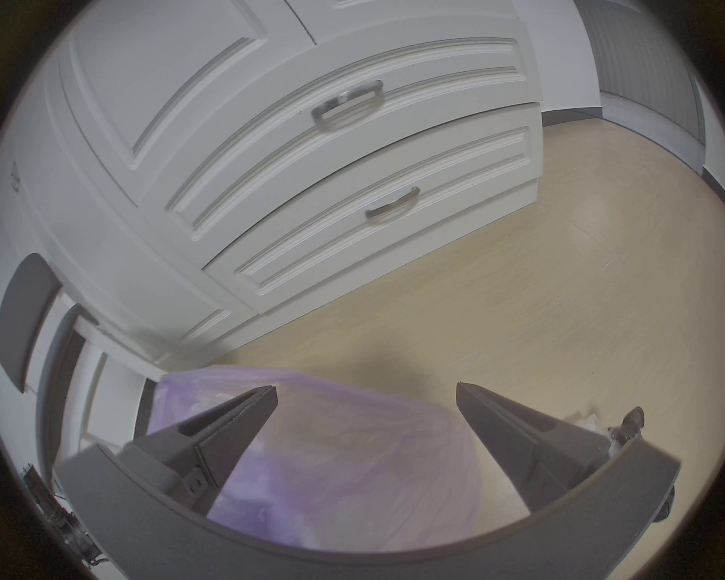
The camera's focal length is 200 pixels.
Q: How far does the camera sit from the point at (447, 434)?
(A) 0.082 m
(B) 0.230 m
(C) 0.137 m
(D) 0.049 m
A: B
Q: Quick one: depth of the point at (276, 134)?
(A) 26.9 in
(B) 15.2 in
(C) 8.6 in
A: C
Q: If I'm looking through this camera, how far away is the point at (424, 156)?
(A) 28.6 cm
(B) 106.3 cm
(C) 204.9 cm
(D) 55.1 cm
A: A
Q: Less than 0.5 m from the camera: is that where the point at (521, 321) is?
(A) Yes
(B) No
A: A
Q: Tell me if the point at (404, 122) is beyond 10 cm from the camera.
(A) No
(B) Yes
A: B
